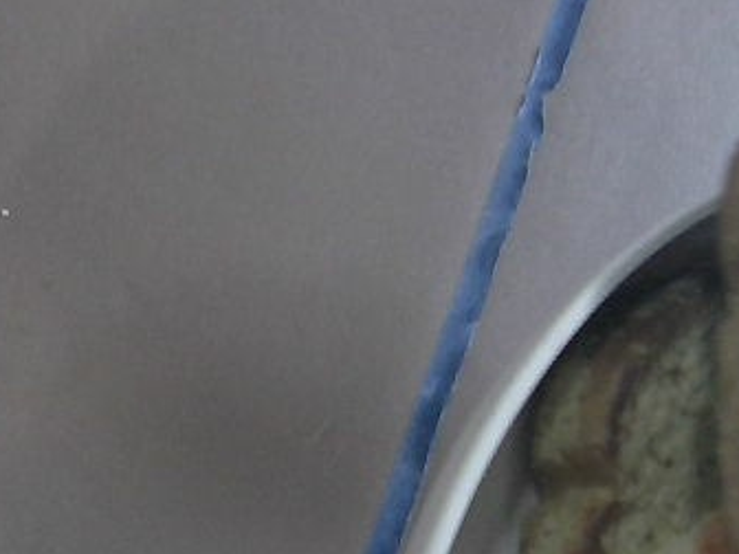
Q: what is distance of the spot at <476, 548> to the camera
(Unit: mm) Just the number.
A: 173
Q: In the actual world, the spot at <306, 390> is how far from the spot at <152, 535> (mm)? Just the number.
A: 50
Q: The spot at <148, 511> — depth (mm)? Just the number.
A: 234
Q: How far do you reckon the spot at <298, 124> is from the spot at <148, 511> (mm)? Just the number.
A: 97
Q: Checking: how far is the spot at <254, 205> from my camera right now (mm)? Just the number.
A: 240
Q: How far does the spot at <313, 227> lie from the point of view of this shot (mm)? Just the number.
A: 248
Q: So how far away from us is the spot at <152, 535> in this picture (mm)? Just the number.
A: 236
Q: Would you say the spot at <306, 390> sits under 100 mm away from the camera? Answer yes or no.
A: no
